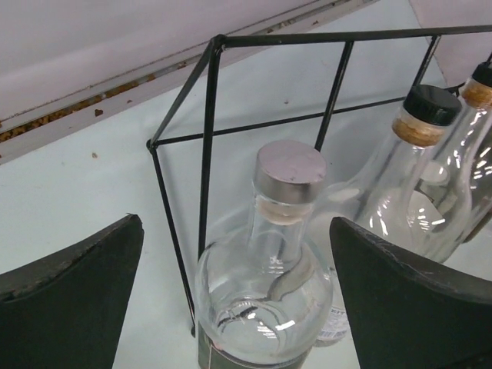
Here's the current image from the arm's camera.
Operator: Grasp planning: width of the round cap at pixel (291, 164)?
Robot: 3.0 centimetres
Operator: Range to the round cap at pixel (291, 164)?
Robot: 14.8 centimetres
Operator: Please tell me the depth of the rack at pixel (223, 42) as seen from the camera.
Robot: 14.6 centimetres
